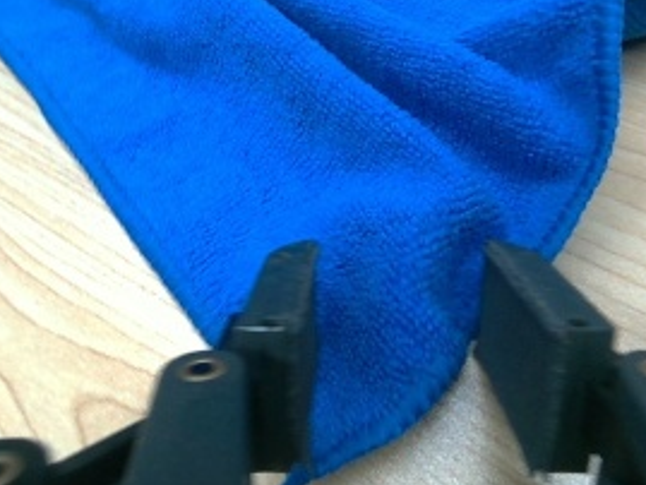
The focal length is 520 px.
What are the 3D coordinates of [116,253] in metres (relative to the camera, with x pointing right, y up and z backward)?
(-0.052, -0.003, -0.135)

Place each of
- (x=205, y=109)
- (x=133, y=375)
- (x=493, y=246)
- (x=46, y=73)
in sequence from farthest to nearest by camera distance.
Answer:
(x=46, y=73)
(x=205, y=109)
(x=133, y=375)
(x=493, y=246)

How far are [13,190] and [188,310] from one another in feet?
0.26

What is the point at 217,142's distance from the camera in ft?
0.47

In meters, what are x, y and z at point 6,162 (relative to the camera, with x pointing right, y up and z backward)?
(-0.094, 0.024, -0.161)

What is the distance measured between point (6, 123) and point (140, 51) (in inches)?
1.88

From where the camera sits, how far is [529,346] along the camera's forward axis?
0.07 meters

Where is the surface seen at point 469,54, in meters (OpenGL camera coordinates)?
(0.035, 0.045, -0.124)

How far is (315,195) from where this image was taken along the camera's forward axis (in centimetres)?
12.1

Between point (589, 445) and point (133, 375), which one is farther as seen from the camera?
point (133, 375)

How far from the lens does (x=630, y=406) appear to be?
0.191ft

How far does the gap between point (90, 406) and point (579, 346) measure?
10.0cm

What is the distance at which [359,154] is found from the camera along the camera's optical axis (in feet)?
0.41

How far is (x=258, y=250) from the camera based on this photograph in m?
0.11

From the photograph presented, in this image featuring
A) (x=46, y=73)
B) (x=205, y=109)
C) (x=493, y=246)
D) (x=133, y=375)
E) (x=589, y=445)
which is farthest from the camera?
(x=46, y=73)

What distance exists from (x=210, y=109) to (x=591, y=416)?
124 mm

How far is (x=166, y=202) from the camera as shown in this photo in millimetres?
130

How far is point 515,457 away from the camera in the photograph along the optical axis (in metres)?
0.10

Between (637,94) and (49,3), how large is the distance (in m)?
0.20

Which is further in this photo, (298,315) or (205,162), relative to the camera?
(205,162)

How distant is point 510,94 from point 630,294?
5.1cm

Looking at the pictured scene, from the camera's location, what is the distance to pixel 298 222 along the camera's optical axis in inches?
4.56
